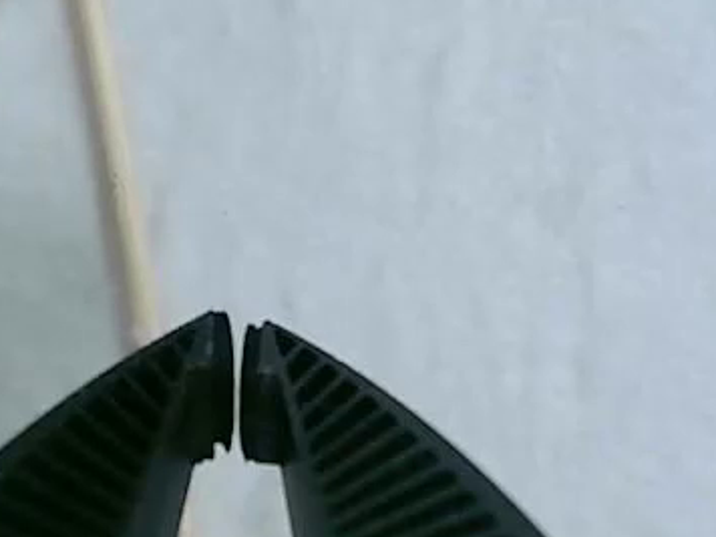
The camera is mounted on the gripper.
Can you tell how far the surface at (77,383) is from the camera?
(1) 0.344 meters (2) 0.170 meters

2

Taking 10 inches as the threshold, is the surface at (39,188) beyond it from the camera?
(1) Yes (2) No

2

